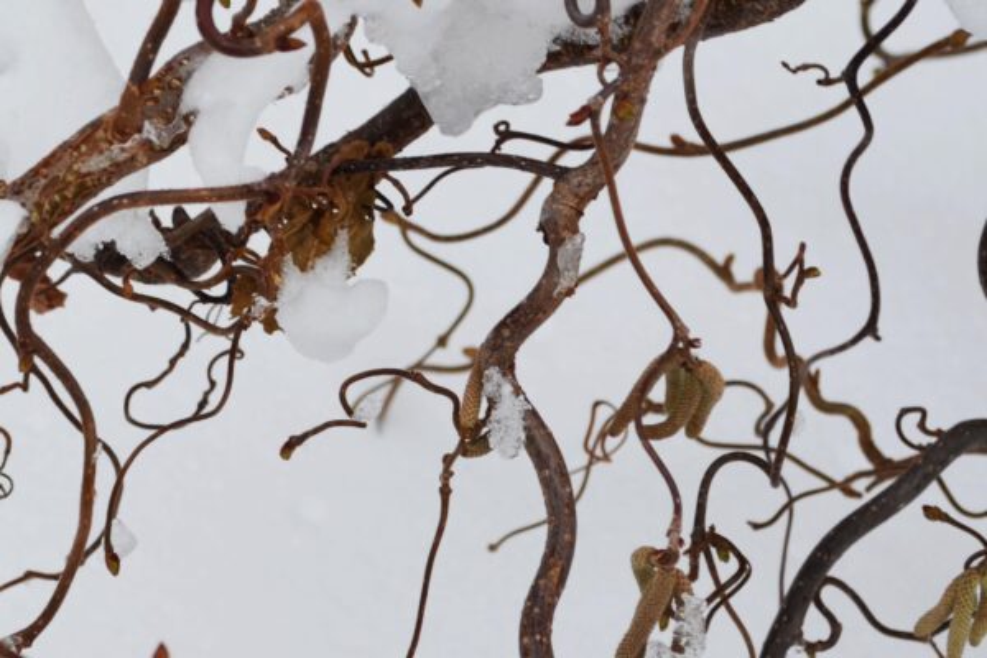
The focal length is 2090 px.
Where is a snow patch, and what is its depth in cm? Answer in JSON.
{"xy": [236, 114], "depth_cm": 73.7}
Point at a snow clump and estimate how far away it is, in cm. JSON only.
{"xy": [329, 305], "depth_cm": 82.3}
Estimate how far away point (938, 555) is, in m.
1.081
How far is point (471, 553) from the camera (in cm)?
106.0
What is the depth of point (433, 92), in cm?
81.8
